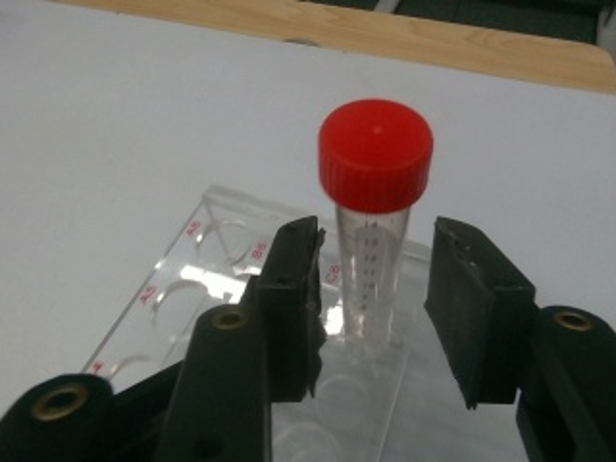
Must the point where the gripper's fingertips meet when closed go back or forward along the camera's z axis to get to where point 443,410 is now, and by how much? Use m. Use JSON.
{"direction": "forward", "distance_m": 0.051}

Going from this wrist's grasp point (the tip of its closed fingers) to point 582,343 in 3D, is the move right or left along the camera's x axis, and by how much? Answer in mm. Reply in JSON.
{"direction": "right", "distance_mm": 26}

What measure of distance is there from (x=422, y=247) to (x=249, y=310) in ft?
0.492

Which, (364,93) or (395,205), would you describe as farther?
(364,93)

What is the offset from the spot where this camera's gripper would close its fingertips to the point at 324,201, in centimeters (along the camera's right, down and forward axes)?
(-0.7, -2.3, 11.7)

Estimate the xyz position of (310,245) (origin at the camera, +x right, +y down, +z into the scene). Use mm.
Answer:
(1, 3, 90)

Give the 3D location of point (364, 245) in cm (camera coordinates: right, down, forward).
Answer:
(1.2, 0.3, 8.9)

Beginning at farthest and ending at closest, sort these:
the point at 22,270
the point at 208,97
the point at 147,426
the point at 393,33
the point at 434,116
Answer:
the point at 393,33
the point at 208,97
the point at 434,116
the point at 22,270
the point at 147,426

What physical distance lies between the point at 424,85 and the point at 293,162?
0.363 ft

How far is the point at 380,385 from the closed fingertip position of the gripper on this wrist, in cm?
8.0

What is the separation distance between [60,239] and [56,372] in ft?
0.240

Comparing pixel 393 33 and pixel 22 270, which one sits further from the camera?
pixel 393 33

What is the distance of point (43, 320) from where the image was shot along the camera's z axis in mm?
201

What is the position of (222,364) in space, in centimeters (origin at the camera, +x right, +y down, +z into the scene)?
(-1.2, 1.9, 6.0)

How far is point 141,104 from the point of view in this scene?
28.8 cm

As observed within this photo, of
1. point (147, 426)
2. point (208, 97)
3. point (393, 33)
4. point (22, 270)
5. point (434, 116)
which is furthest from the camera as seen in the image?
point (393, 33)

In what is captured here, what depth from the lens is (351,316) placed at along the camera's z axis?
0.101m

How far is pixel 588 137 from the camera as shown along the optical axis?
241 millimetres

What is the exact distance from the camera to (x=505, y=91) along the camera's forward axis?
27.1 cm

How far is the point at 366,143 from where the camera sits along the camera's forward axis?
0.072 m

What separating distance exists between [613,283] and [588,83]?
0.189 m

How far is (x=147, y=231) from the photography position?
22.6 centimetres

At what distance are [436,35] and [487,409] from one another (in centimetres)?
30.3

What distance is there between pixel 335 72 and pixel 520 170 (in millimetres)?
143

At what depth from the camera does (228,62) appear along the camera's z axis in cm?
31.0

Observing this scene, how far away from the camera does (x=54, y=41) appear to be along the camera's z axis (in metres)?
0.341

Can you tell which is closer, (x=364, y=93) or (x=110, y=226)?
(x=110, y=226)
